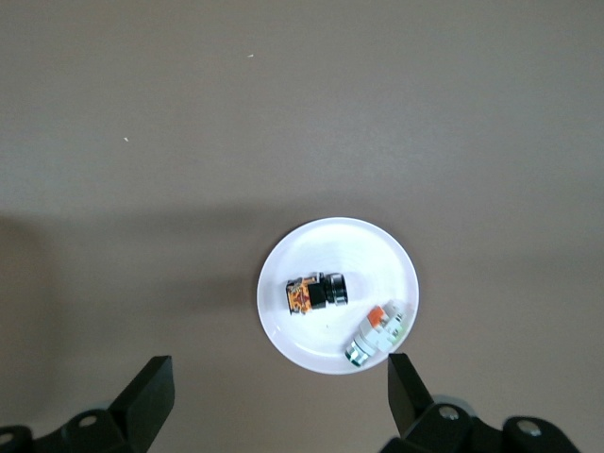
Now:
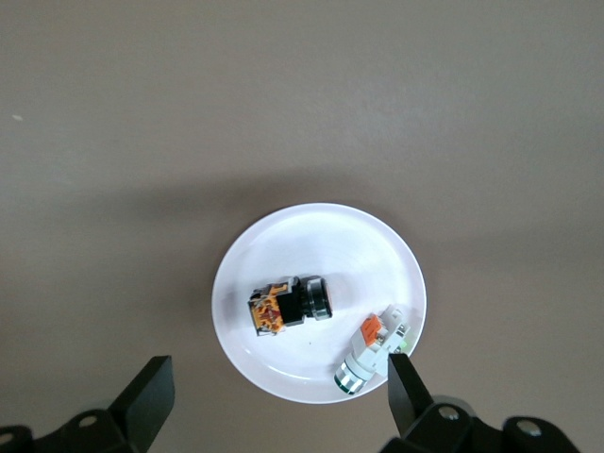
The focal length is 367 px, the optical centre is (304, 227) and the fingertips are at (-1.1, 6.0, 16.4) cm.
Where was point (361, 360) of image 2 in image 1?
[368, 338]
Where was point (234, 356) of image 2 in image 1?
[270, 332]
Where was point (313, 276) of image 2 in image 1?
[335, 272]
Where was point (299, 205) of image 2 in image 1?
[326, 218]
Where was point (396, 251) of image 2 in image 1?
[398, 259]
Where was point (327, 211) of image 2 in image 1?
[348, 224]
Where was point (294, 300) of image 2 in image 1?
[320, 289]
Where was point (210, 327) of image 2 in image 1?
[255, 308]
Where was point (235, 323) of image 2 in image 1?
[272, 306]
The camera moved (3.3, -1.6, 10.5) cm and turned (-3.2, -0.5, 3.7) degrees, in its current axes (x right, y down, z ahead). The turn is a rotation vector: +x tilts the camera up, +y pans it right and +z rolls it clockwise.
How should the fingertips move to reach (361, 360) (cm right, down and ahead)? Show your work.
In image 1: (368, 338)
Lens distortion: small
Corrected for the turn = (368, 338) rotated by (3.2, 0.5, -3.7) degrees = (377, 312)
Shift in y = 312 - 360 = -48 px
Pixels from centre = 312 - 227 = 85 px
Depth = (focal length * move down - pixels from centre * move ahead) / shift = (367 * (-1.6) - 85 * 10.5) / (-48) = (-587.2 - 892.5) / (-48) = -1479.7 / (-48) = 30.8 cm
Right of the camera = (x - centre x) * depth / focal length = (361 - 304) * 30.8 / 367 = 4.8 cm
Down from the camera = (y - centre y) * depth / focal length = (360 - 227) * 30.8 / 367 = 11.2 cm
Offset = (right, down, depth) - fingertips = (4.8, 11.2, 30.8) - (-1.1, 6.0, 16.4) = (5.9, 5.2, 14.4) cm
Is that point where the fingertips would close? no
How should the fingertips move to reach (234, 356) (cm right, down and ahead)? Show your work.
In image 1: (270, 332)
Lens distortion: small
Corrected for the turn = (270, 332) rotated by (3.2, 0.5, -3.7) degrees = (280, 312)
Shift in x = 280 - 234 = 46 px
Pixels from centre = 280 - 304 = -24 px
Depth = (focal length * move right - pixels from centre * move ahead) / shift = (367 * 3.3 - (-24) * 10.5) / 46 = (1211.1 - (-252)) / 46 = 1463.1 / 46 = 31.8 cm
Right of the camera = (x - centre x) * depth / focal length = (234 - 304) * 31.8 / 367 = -6.1 cm
Down from the camera = (y - centre y) * depth / focal length = (356 - 227) * 31.8 / 367 = 11.2 cm
Offset = (right, down, depth) - fingertips = (-6.1, 11.2, 31.8) - (-1.1, 6.0, 16.4) = (-5.0, 5.2, 15.4) cm
Is that point where the fingertips would close? no
